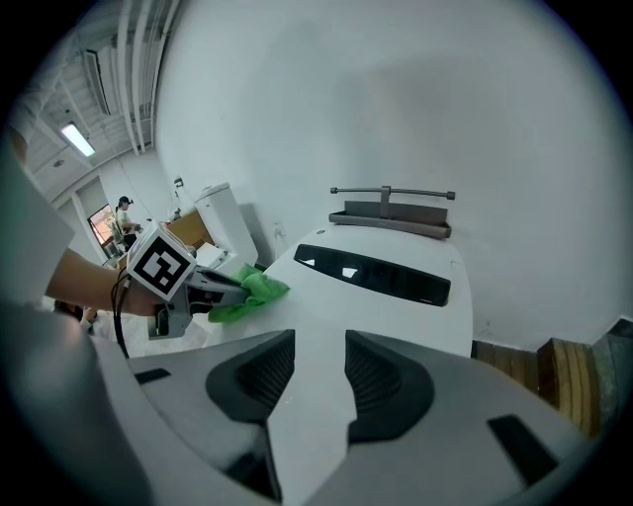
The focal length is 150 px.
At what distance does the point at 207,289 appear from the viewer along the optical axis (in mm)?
186

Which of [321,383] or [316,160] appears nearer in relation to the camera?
[321,383]

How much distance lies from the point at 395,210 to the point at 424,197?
0.279ft

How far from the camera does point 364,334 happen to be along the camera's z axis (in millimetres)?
98

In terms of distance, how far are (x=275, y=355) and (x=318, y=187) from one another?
49.7cm

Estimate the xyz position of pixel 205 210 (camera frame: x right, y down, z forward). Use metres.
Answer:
(-0.598, -0.236, 0.661)

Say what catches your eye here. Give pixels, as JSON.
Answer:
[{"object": "wall rail", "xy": [390, 203]}]

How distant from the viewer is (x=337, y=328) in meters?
0.199

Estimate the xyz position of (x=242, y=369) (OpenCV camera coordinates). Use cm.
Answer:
(-3.4, 5.1, 5.3)

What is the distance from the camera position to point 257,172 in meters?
0.605

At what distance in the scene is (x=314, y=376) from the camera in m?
0.159

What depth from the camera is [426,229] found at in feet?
0.865

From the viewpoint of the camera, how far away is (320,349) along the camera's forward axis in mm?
183

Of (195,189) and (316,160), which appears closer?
(316,160)

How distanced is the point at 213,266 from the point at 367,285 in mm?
710

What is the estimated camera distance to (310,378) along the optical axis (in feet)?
0.519

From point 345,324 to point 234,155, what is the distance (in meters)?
0.889
